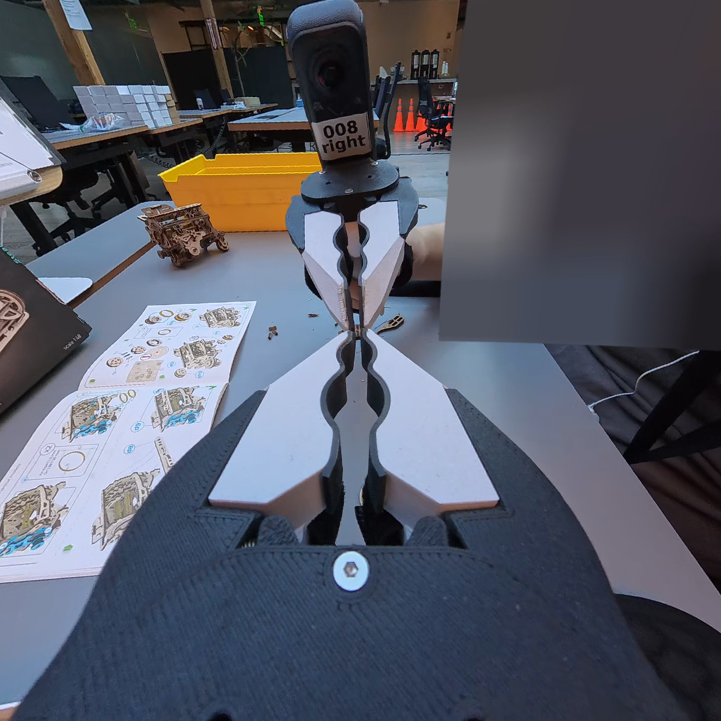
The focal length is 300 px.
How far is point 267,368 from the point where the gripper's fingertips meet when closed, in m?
0.19

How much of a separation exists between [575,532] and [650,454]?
0.920 feet

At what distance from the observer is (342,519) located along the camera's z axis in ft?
0.66

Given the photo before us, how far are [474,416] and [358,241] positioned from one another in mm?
177

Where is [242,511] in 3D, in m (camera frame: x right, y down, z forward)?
(-0.025, 0.032, 0.064)

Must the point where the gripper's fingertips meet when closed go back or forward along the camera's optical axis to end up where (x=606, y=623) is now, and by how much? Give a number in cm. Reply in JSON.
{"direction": "back", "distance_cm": 10.5}

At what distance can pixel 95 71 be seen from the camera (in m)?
3.24

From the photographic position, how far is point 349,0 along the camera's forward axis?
0.16 m

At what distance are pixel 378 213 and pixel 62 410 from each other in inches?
12.33

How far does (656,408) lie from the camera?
24.5cm

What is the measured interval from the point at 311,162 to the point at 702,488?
80.9 centimetres

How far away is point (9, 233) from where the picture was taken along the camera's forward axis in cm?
272.9

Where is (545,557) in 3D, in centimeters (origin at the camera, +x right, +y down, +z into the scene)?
(3.4, 3.6, 5.5)

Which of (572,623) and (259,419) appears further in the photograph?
(259,419)

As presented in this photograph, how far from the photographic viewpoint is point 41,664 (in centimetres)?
15.2

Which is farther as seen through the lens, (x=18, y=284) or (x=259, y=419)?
(x=18, y=284)

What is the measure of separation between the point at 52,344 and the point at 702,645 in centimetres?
51.4

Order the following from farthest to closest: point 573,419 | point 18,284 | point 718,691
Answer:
1. point 18,284
2. point 573,419
3. point 718,691

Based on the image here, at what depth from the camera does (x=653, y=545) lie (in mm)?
188

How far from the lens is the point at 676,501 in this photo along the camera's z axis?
0.25 meters

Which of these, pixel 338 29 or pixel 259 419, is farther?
pixel 338 29

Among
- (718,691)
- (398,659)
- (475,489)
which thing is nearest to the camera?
(398,659)

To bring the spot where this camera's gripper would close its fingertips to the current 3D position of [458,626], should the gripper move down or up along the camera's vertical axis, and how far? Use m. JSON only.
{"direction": "down", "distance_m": 0.053}

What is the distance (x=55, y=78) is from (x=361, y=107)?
6711 mm

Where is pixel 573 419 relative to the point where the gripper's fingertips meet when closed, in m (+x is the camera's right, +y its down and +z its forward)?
(0.183, 0.065, 0.107)

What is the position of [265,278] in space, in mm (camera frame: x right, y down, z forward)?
(-143, -123, 456)

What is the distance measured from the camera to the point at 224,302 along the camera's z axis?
0.41m
